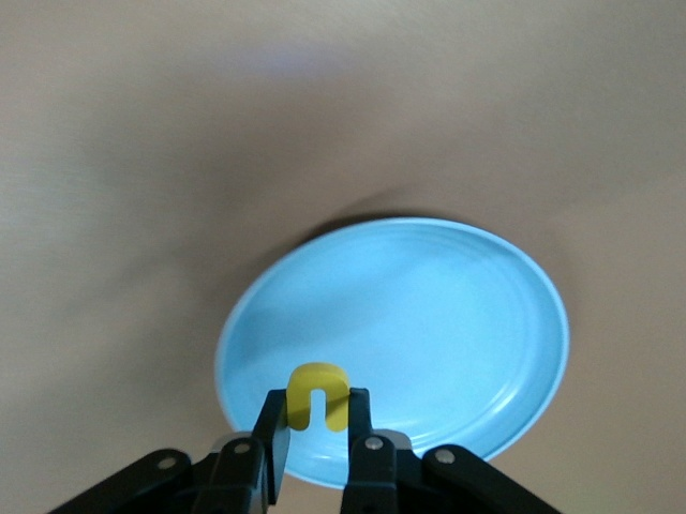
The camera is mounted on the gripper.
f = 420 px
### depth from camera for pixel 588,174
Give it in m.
0.212 metres

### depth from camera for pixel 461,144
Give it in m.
0.201 metres

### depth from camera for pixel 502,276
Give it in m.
0.228 metres

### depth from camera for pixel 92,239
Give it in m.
0.212 metres

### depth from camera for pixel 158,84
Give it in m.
0.181 metres

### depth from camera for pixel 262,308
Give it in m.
0.221 metres

